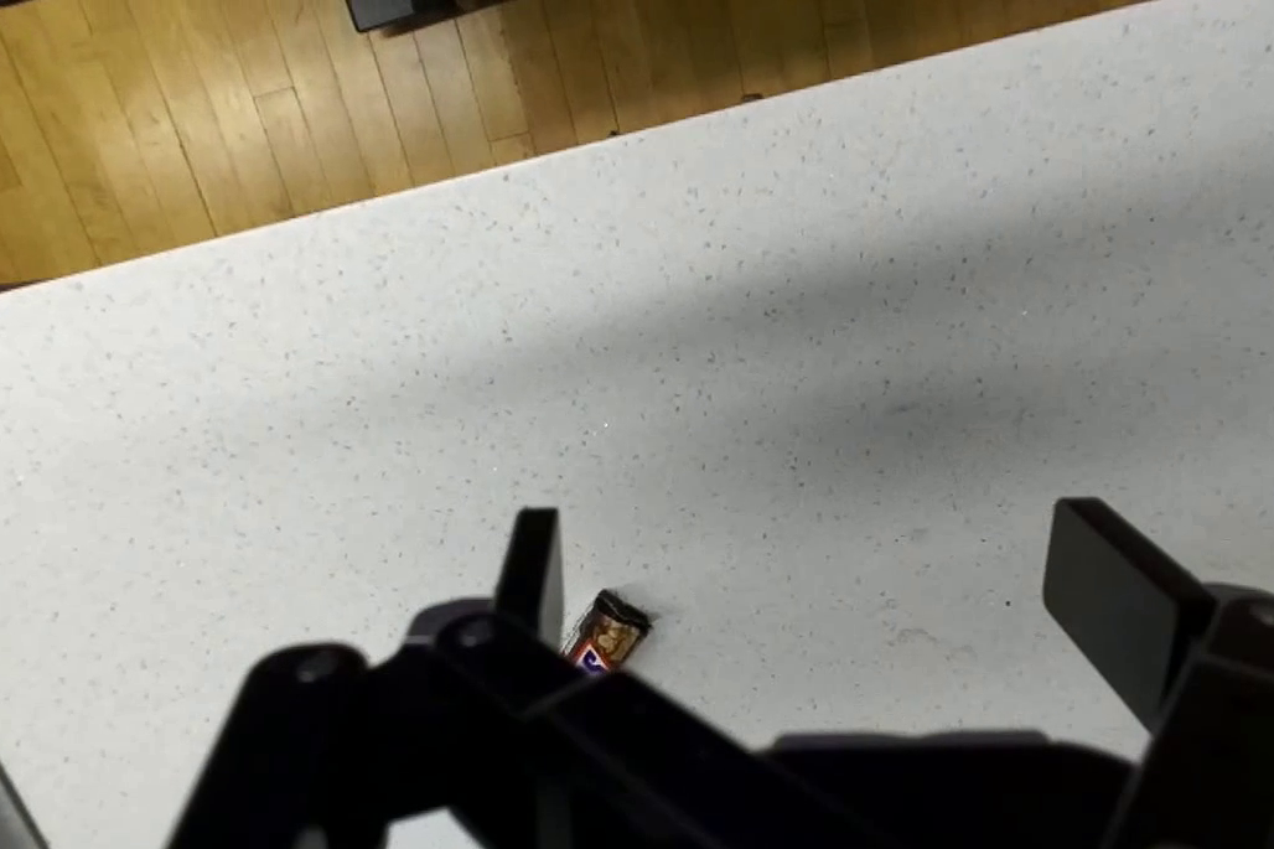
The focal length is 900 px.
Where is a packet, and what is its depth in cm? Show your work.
Position in the image: (610, 633)
Edge pixels: (581, 618), (631, 653)
Size in the image = sqrt((631 - 581)^2 + (653 - 618)^2) = 61 px
Actual size: about 3.2 cm
Depth = focal length * actual size / size in the image = 900 * 3.2 / 61 = 47.2 cm
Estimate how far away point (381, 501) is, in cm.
46.9
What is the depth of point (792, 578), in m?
0.49
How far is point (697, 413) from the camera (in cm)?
45.5
